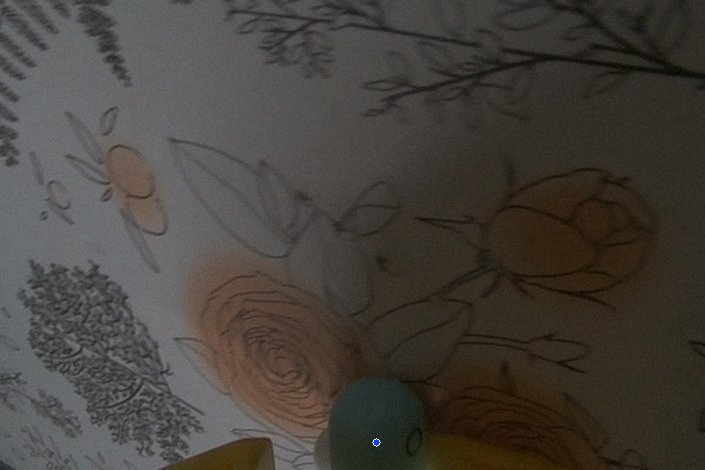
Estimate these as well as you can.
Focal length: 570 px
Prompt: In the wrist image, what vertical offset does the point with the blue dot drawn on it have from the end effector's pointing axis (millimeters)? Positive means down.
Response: -9

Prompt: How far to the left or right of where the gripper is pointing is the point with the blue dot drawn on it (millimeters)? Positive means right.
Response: 4

